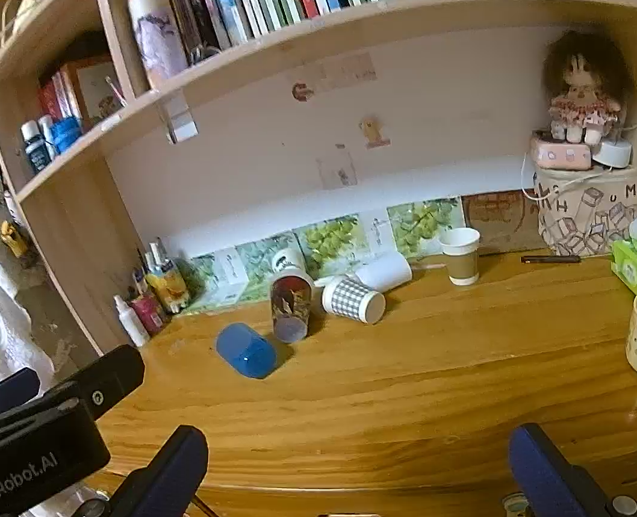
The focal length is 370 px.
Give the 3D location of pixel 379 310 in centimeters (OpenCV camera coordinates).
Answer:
(9.6, 8.3, 58.5)

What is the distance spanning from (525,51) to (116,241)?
3.223ft

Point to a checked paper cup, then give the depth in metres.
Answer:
(353, 301), 0.577 metres

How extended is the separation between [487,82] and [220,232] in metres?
0.663

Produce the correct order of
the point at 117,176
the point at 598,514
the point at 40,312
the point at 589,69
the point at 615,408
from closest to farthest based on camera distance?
the point at 598,514, the point at 615,408, the point at 589,69, the point at 40,312, the point at 117,176

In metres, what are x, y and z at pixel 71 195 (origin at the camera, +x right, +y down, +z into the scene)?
(-0.566, -0.167, 0.713)

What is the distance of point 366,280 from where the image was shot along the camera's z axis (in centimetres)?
63.9

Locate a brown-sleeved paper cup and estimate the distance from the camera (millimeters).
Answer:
(461, 256), 578 millimeters

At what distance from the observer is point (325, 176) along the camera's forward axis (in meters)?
0.757

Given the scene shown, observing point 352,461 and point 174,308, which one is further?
point 174,308

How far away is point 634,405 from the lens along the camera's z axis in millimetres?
279

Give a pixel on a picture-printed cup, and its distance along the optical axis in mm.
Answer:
(289, 306), 604 mm

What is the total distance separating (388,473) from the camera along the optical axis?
0.336 metres

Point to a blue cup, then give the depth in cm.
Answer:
(246,349), 54.3 cm

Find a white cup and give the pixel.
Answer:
(385,271)

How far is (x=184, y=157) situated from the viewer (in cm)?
79.7

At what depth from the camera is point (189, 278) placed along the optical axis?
0.945 metres

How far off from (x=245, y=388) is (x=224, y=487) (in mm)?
176

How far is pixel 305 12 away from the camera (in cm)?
48.7

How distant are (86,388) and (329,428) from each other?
1.200 feet

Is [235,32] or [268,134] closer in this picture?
[235,32]

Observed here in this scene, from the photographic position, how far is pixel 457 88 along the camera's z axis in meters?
0.618
